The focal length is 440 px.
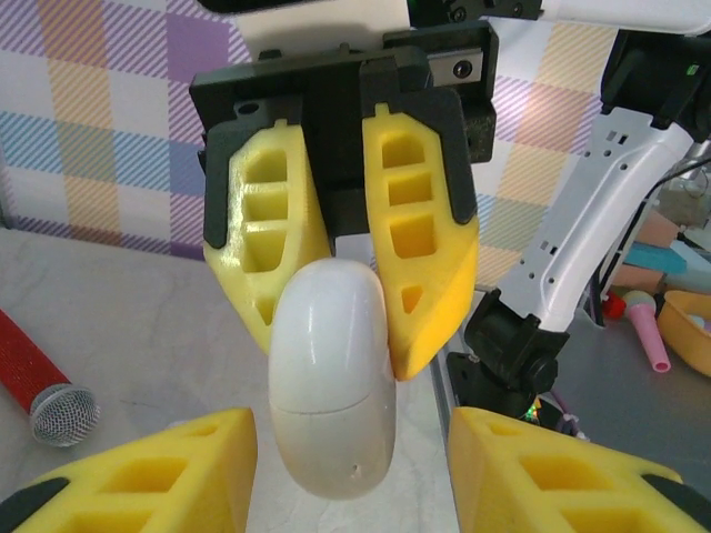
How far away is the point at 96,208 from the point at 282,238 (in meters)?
0.76

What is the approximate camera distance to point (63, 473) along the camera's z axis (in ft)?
0.20

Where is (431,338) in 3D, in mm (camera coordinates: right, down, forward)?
(18, 15, 96)

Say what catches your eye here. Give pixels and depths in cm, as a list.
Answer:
- red-handled microphone [50, 389]: 37.2 cm
- case [334, 389]: 7.1 cm

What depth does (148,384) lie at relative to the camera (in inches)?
17.81

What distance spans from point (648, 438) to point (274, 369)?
0.60 metres

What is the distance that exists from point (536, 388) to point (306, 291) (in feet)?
1.29

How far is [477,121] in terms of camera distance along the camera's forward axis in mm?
136

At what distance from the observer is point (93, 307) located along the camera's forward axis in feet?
1.79

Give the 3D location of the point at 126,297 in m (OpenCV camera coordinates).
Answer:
(-0.296, 0.039, 0.576)

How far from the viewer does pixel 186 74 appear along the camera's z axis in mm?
635

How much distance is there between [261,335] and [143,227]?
2.429 ft

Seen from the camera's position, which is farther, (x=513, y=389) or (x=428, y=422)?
(x=428, y=422)

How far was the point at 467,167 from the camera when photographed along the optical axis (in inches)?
4.05

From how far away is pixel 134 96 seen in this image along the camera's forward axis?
0.65 meters

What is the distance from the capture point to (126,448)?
0.226 ft

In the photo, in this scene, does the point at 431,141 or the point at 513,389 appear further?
the point at 513,389

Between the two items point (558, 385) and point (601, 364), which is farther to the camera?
point (601, 364)
